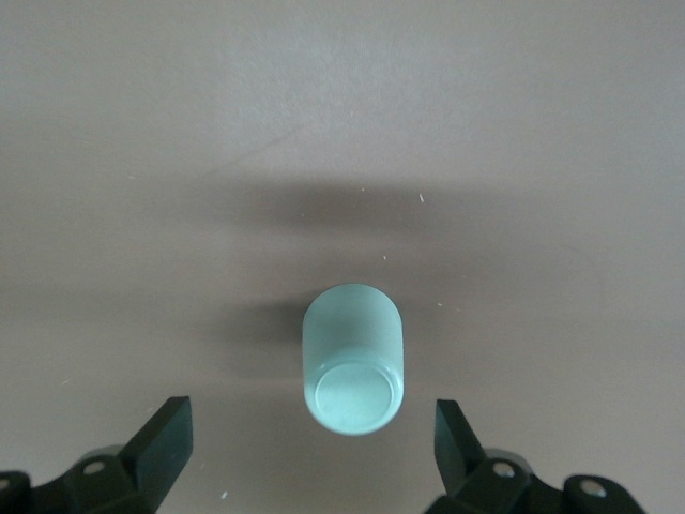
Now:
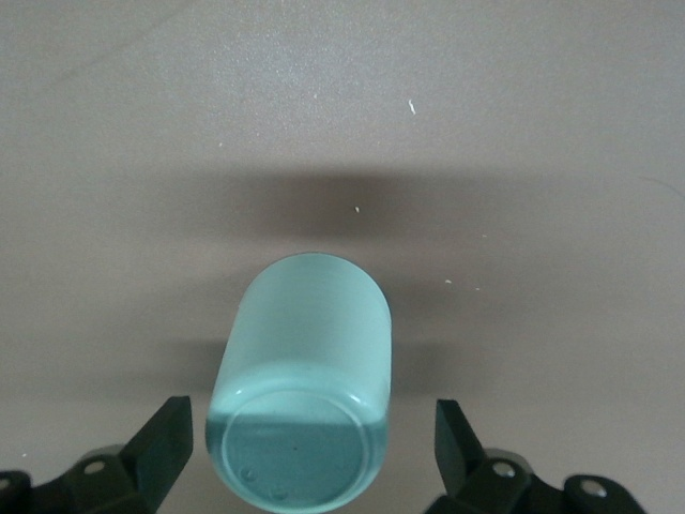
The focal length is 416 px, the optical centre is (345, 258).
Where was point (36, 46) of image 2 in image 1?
[200, 155]
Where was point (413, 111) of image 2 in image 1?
[422, 201]
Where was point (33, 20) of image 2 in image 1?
[201, 142]
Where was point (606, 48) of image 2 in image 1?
[537, 170]
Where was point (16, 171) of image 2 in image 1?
[176, 226]
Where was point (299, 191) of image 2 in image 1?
[350, 245]
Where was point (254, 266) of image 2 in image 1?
[318, 289]
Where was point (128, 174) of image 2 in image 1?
[245, 230]
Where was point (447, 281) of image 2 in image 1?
[439, 304]
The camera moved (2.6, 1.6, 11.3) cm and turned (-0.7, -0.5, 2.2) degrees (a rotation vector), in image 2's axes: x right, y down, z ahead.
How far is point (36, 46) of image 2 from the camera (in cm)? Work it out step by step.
Match in image 1: (200, 155)
Lens distortion: small
With the camera's turn undone = (200, 155) rotated by (0.7, 0.5, -2.2) degrees = (200, 155)
Parallax in x = 200 - 36 = 164 px
Pixels from centre = 200 - 345 = -145 px
Depth = (focal length · move right - pixels from centre · move ahead) / parallax = (416 · 2.6 - (-145) · 11.3) / 164 = (1081.6 - (-1638.5)) / 164 = 2720.1 / 164 = 16.6 cm
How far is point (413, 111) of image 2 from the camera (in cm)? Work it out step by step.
Match in image 1: (422, 201)
Lens distortion: small
With the camera's turn undone = (422, 201) rotated by (0.7, 0.5, -2.2) degrees = (424, 193)
Parallax in y = 193 - 111 = 82 px
Pixels from centre = 193 - 258 = -65 px
Depth = (focal length · move down - pixels from centre · move ahead) / parallax = (416 · 1.6 - (-65) · 11.3) / 82 = (665.6 - (-734.5)) / 82 = 1400.1 / 82 = 17.1 cm
